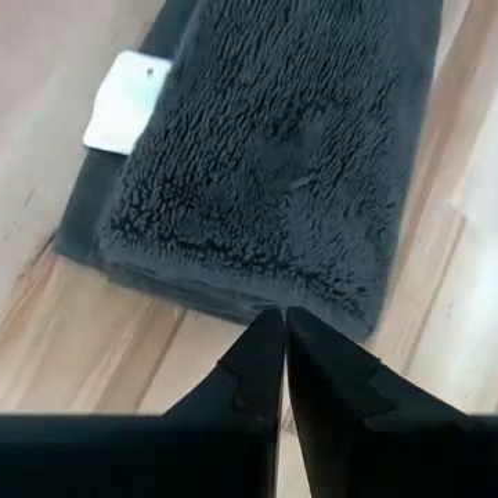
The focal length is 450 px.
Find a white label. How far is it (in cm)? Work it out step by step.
Position in the image: (127, 91)
Edges: (105, 150), (143, 55)
Span in the image = sqrt((143 - 105)**2 + (150 - 55)**2) = 102 px
Physical span ~ 4.9 cm
Distance from the camera = focal length * physical span / span in the image = 450 * 4.9 / 102 = 21.6 cm
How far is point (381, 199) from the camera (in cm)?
20.7
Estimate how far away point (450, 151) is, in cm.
27.7
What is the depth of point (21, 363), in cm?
19.0
